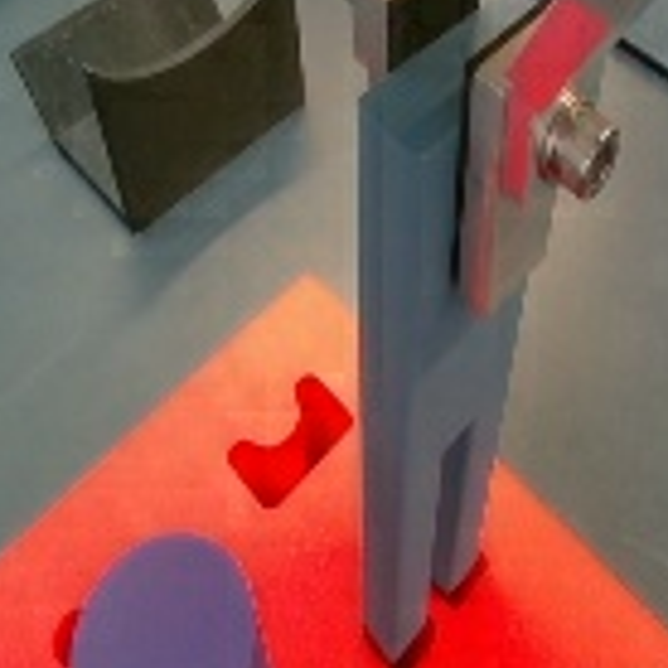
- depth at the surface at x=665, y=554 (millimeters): 294
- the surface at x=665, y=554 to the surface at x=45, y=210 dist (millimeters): 337
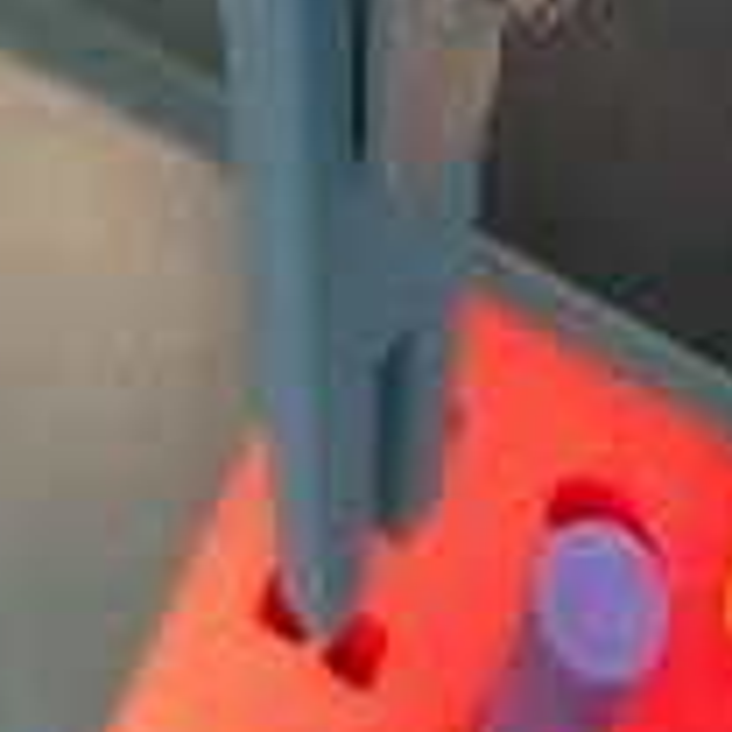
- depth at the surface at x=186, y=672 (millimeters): 368
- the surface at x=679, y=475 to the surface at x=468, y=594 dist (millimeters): 88
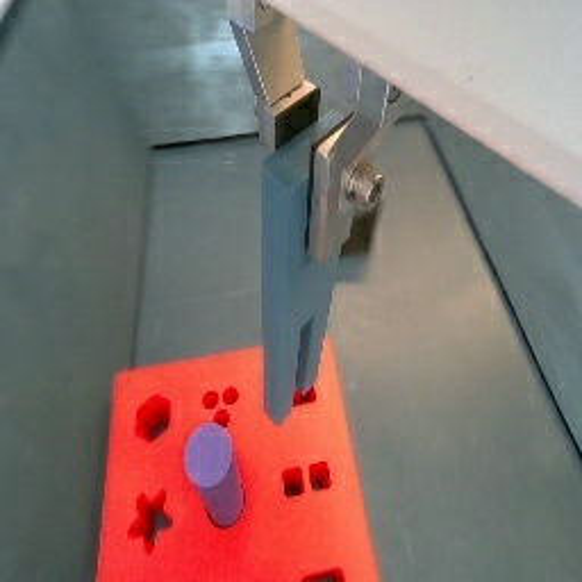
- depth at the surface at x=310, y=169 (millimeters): 123
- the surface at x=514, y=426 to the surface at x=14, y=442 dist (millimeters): 506
